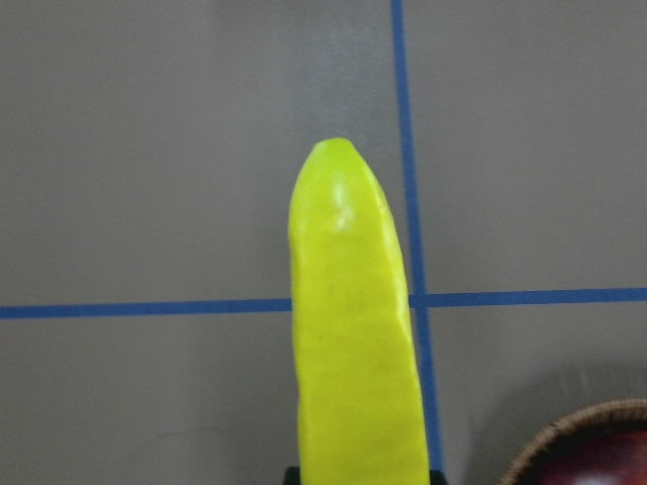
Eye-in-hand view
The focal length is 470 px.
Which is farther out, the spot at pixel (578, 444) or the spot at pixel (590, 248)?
spot at pixel (590, 248)

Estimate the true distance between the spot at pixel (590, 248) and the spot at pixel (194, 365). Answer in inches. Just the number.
12.6

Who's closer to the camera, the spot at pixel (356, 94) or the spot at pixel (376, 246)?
spot at pixel (376, 246)

